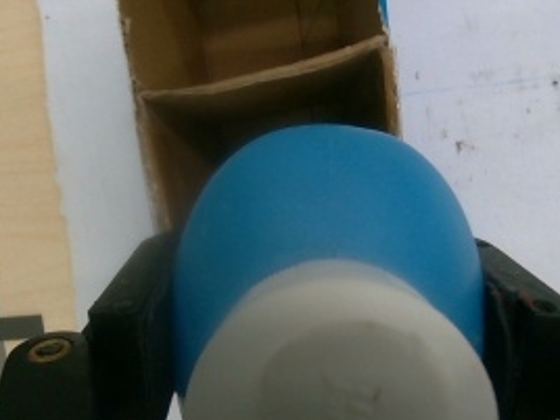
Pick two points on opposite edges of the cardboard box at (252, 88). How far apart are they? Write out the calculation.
Real size ≈ 9.8 cm
Endpoints: (137, 106), (393, 68)
Size in the image = √((393 - 137)² + (106 - 68)²) = 259 px
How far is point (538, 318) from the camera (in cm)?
6.8
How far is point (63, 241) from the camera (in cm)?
38.2
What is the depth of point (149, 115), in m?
0.180
